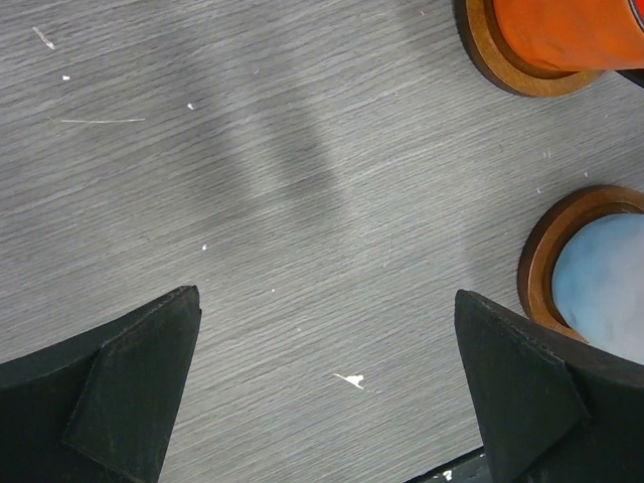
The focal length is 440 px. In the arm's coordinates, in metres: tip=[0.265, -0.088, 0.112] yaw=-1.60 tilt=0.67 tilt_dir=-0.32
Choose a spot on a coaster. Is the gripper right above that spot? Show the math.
Coaster: at (598, 201)
Spot straight below the gripper: (289, 235)
Gap right in the picture ≈ 0.192 m
Gap up in the picture ≈ 0.015 m
Picture right, in the arm's axes = (cos(yaw), sin(yaw)) = (cos(-1.60), sin(-1.60)) = (-0.029, -1.000)
Picture up, in the arm's axes = (-sin(yaw), cos(yaw)) = (1.000, -0.029)
Move = gap right × picture right + gap up × picture up = 0.192 × (-0.029, -1.000) + 0.015 × (1.000, -0.029) = (0.009, -0.192) m
Goal = tip + move = (0.265, -0.088) + (0.009, -0.192) = (0.274, -0.280) m
Distance to move = √(0.009² + (-0.192)²) = 0.192 m
Lined up (within 0.02 m)? 0.192 ≥ 0.02, so no
